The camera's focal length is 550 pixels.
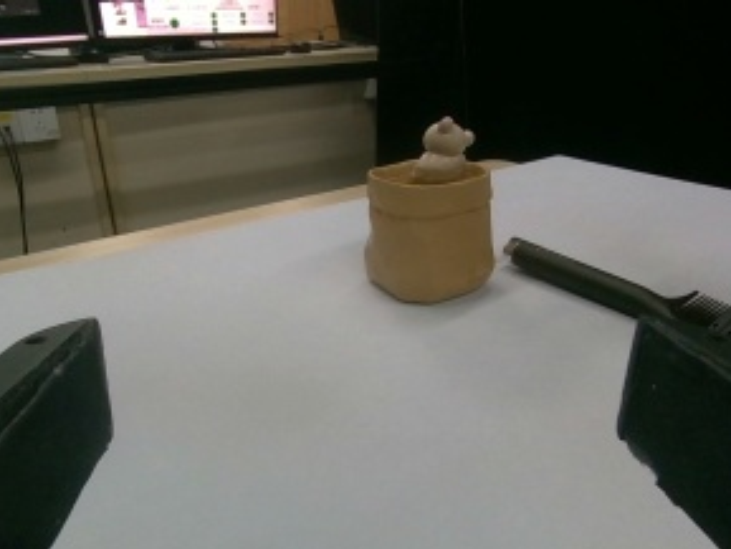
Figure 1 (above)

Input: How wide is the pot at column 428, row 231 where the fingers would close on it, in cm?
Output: Just about 7.5cm.
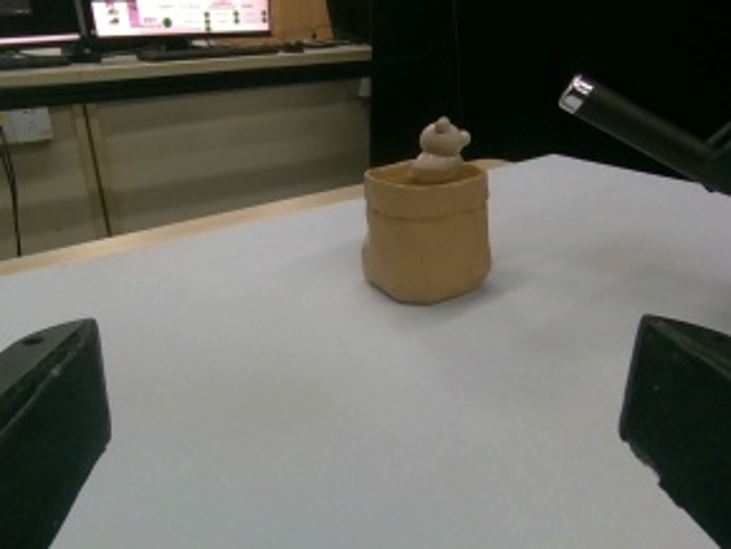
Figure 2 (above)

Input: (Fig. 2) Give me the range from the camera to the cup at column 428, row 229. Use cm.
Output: Depth: 32.1cm.
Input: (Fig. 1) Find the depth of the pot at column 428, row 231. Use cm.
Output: 32.1cm.
